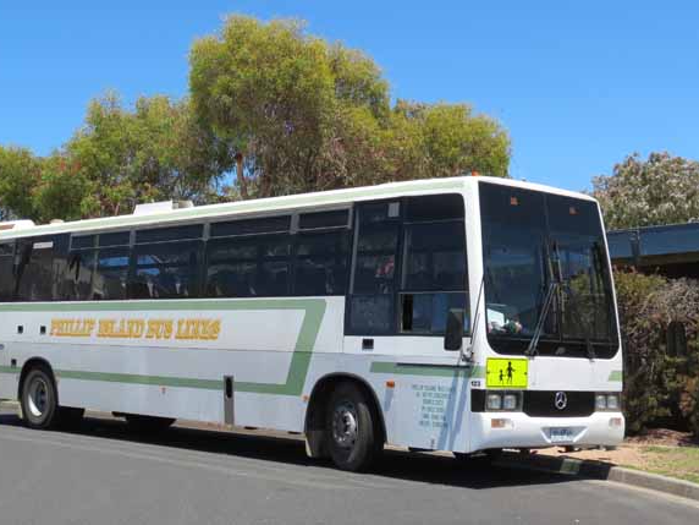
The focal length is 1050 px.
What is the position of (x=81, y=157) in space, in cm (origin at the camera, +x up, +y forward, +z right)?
(343, 3396, -876)

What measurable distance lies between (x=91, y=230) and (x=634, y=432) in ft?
28.5

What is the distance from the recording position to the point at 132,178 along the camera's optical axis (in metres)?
34.0

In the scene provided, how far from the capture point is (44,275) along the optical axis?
17.0 metres

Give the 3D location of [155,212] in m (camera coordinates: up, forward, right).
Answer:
(0.74, 15.35, -2.85)

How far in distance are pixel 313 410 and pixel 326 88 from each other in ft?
39.4

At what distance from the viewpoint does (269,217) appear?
13371 millimetres

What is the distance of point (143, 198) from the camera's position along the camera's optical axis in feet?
108

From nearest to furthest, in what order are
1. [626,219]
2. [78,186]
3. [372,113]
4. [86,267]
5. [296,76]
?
1. [86,267]
2. [296,76]
3. [372,113]
4. [78,186]
5. [626,219]

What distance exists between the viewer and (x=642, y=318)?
1494cm

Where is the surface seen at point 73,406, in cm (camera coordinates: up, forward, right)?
(-226, 1628, -431)

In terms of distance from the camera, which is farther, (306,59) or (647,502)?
(306,59)

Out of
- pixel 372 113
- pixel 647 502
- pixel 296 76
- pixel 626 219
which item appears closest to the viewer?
pixel 647 502

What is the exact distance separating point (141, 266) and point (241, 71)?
27.4 feet

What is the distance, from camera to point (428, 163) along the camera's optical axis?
96.9ft

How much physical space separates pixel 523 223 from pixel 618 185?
43184 millimetres

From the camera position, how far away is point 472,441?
1075 cm

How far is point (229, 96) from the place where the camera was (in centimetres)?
2270

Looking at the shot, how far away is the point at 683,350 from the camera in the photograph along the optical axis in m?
15.0

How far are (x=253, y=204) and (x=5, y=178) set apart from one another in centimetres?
2969

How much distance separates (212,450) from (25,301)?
4.71 meters

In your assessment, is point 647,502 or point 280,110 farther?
point 280,110
